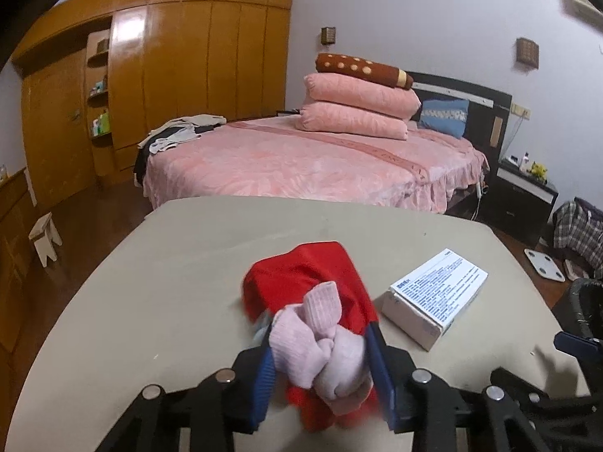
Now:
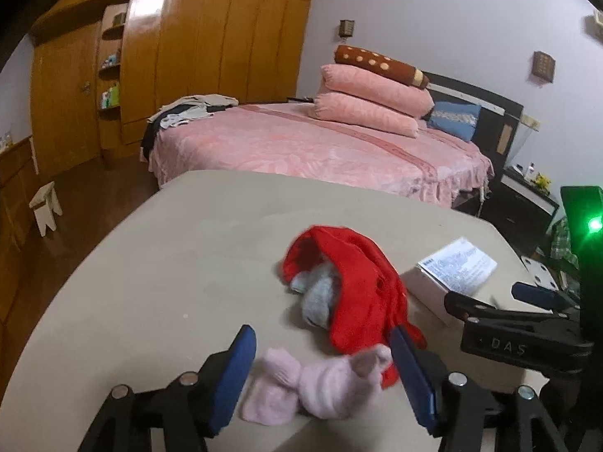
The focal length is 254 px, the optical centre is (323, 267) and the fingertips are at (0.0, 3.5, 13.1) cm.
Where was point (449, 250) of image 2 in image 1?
[430, 266]
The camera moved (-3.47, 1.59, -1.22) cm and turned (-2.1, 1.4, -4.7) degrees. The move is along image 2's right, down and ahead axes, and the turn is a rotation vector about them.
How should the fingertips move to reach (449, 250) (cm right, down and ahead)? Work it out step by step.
Match in image 1: (430, 266)
Lens distortion: too large to triangulate
Depth by eye: about 23.5 cm
Right of the camera: about 12.8 cm
Down from the camera: about -1.7 cm
Offset = (right, down, depth) - fingertips = (12.8, -1.7, 23.5) - (0.0, 3.5, 13.1) = (12.8, -5.2, 10.4) cm
Between the fingers? no
